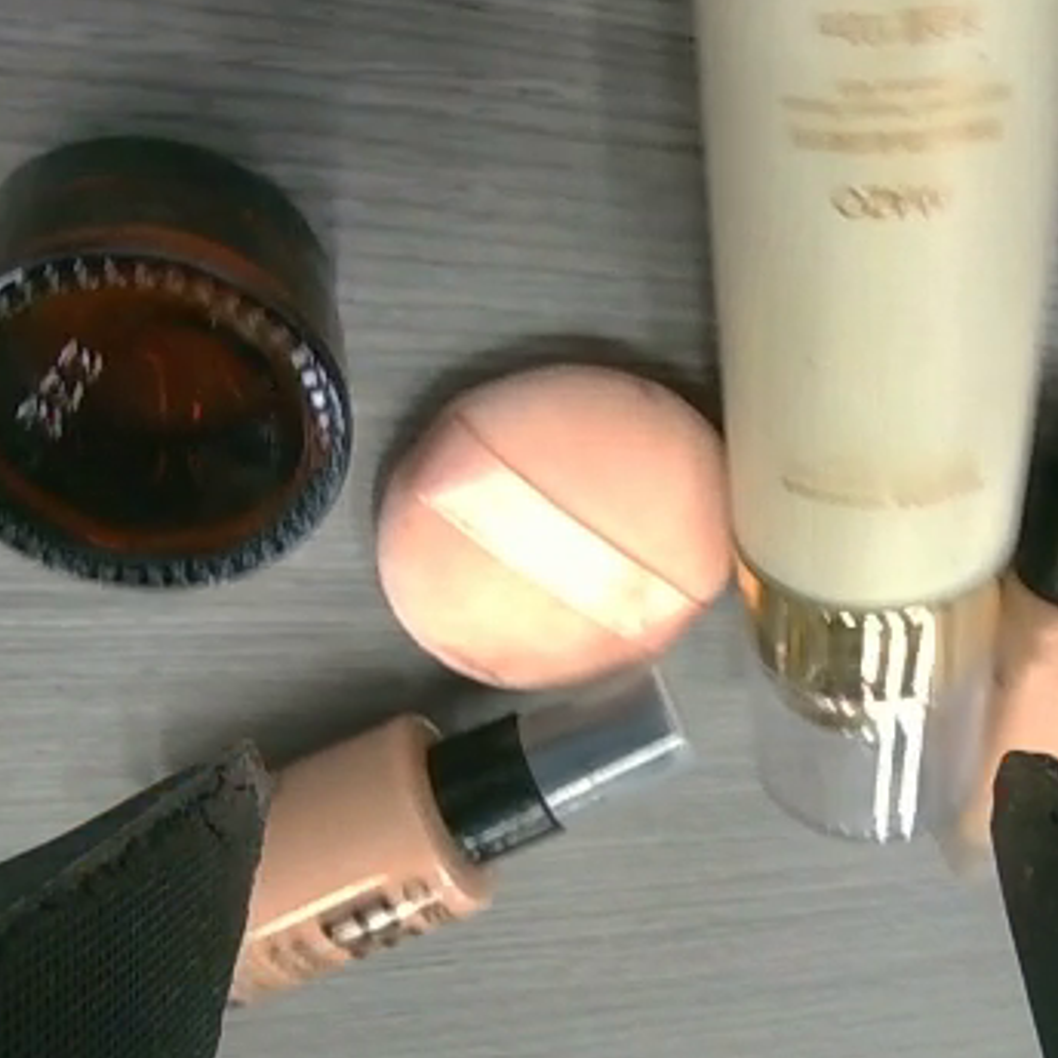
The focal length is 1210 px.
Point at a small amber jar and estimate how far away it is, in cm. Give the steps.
Pixel: (127, 382)
Opposite edges: (132, 139), (132, 582)
Size in pixels = 582 - 139 = 443 px
Actual size ≈ 5.2 cm
Depth = focal length × actual size / size in pixels = 1210 × 5.2 / 443 = 14.2 cm
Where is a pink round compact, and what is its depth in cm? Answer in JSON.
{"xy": [552, 524], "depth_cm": 18.2}
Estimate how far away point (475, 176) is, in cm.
15.7
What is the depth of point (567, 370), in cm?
17.4
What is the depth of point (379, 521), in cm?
18.0
